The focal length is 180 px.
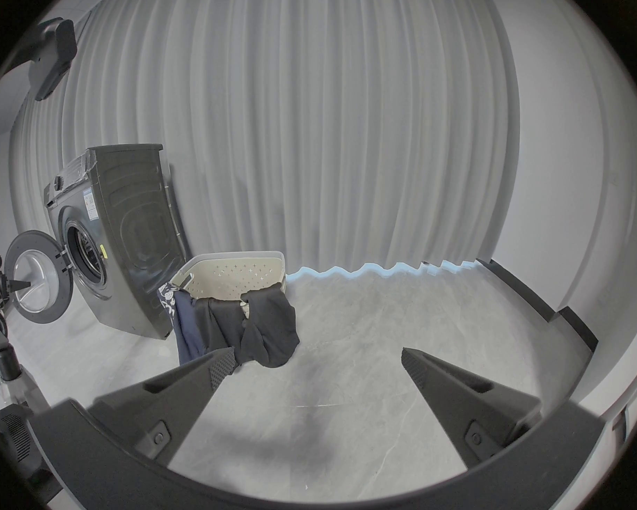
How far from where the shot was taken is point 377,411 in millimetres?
452

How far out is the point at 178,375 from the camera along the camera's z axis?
0.171 ft

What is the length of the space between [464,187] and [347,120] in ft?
2.72

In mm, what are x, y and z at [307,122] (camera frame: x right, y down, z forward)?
(-50, -666, 786)

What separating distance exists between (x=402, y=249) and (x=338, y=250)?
1.414 feet

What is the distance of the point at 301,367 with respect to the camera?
0.61 metres

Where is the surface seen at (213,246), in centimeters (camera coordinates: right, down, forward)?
(-67.5, -5.5, 106.7)

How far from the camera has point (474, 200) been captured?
980 mm

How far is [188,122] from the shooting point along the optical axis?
712mm

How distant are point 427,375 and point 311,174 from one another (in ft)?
3.18

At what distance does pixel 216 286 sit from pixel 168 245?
1.118 ft

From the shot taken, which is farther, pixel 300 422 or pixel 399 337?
pixel 399 337

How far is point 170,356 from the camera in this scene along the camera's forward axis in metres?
0.57

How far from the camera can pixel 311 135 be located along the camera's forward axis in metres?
0.82

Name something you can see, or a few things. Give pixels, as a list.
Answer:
- dark skirting (534,305)

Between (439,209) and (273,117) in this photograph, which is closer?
(273,117)

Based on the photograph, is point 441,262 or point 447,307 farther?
point 441,262

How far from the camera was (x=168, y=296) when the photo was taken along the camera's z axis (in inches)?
16.59
